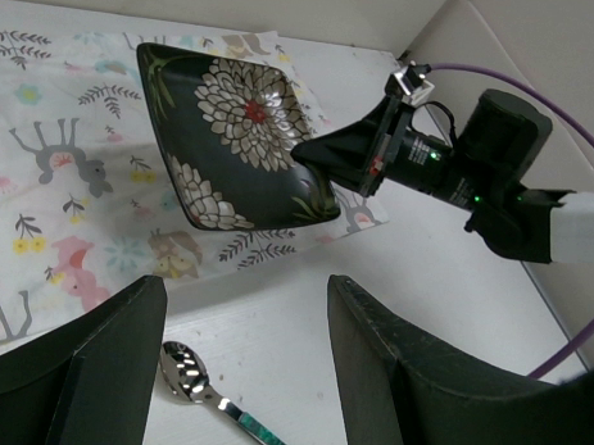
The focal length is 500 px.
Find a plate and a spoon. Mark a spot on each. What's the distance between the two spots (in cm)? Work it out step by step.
Plate: pixel (232, 140), depth ≈ 49.0 cm
Spoon: pixel (240, 414), depth ≈ 44.8 cm
Difference across the image ≈ 25.3 cm
Depth difference = 49.0 - 44.8 = 4.2 cm
Distance = √(difference across the image² + depth difference²) = √(25.3² + 4.2²) = 25.6 cm
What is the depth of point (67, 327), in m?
0.102
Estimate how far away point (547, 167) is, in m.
0.812
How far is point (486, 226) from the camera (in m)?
0.485
